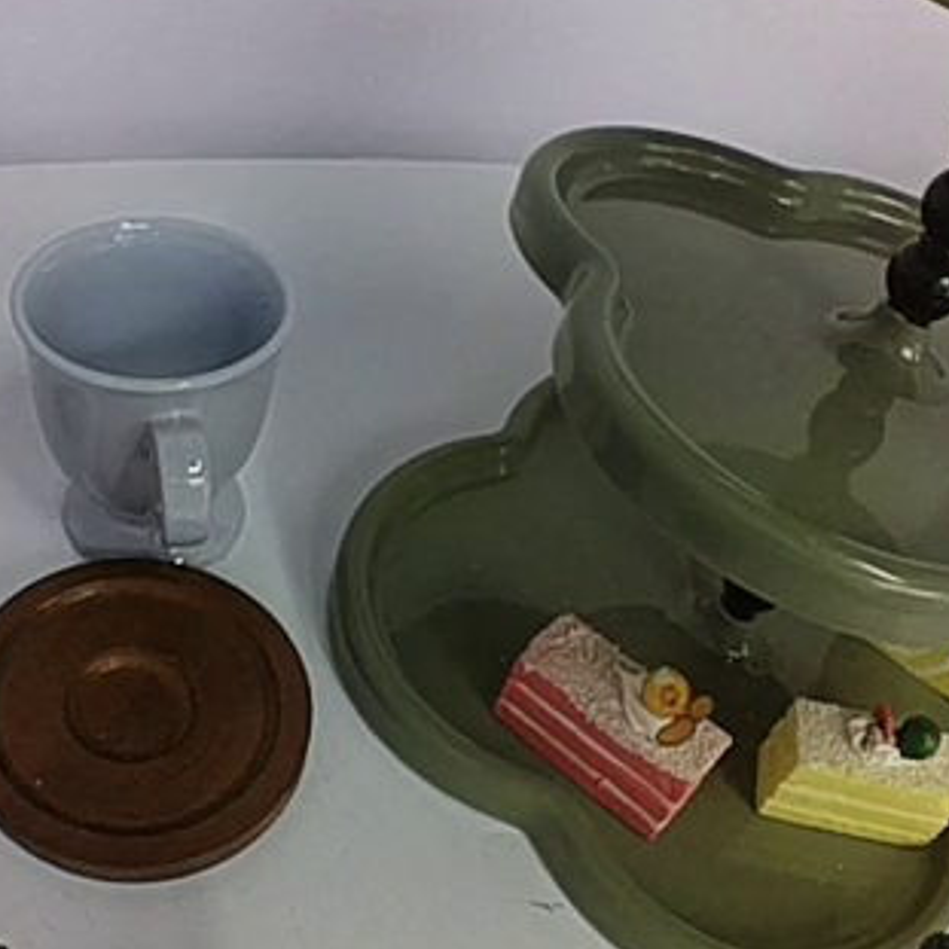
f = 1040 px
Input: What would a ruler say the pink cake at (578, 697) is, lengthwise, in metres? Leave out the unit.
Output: 0.064
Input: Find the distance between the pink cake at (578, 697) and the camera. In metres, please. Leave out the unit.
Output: 0.298
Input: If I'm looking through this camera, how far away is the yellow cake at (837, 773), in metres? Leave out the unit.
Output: 0.300
